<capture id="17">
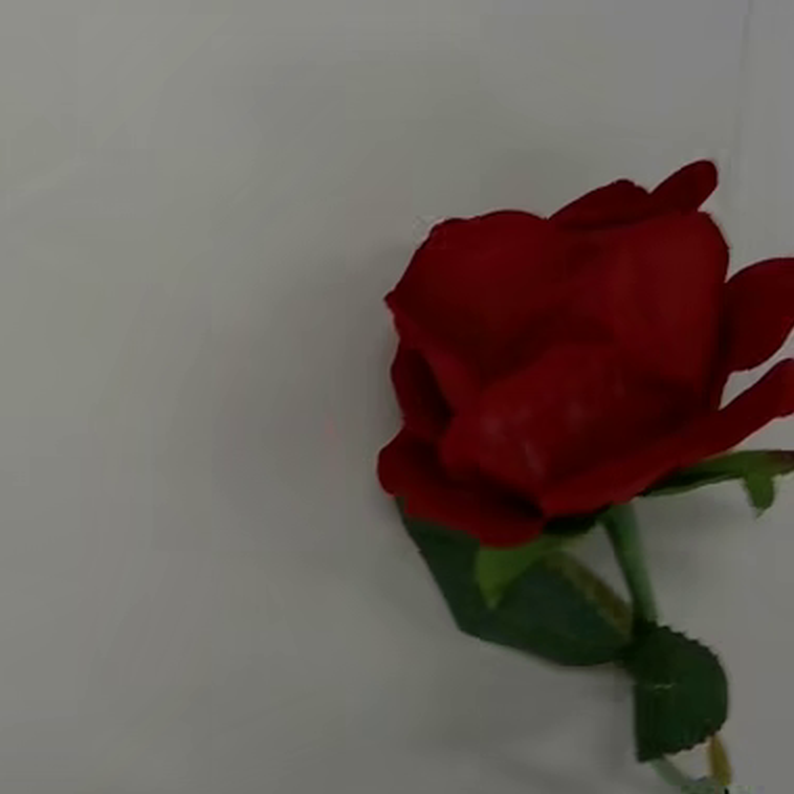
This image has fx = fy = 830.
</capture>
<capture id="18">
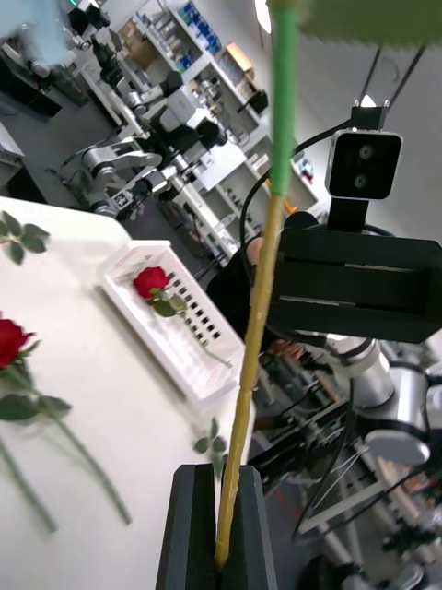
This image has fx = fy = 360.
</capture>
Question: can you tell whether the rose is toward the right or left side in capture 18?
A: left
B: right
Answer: A

